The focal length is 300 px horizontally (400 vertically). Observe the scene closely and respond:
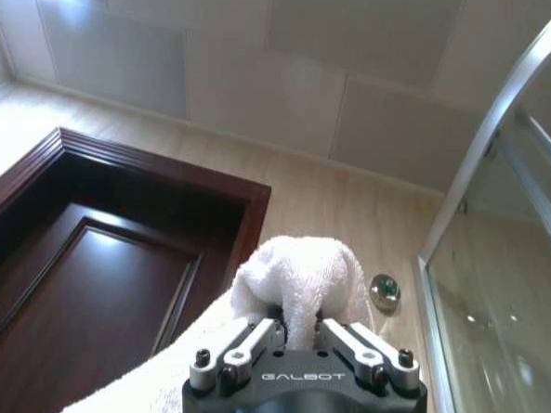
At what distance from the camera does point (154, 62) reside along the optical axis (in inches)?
45.25

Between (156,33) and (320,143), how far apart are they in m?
0.668

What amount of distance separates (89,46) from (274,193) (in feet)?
2.756

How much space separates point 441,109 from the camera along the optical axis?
1.015 m

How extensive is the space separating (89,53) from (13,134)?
34.6 cm

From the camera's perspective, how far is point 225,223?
3.381ft

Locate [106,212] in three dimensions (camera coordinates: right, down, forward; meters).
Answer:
(-0.578, 0.017, 1.035)

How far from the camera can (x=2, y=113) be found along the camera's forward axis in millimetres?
1144

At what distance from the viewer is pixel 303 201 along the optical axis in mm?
1051

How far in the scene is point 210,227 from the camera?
1.041 meters

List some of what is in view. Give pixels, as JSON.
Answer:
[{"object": "towel", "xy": [298, 268]}]

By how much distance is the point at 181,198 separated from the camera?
1.026 m

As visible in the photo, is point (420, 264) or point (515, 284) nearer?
point (515, 284)

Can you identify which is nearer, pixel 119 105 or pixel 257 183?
pixel 257 183

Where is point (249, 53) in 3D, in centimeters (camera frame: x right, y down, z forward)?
(-8.9, -40.2, 106.6)

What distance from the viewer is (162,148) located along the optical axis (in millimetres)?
1136

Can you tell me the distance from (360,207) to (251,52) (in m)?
0.562

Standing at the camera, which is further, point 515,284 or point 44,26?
point 44,26
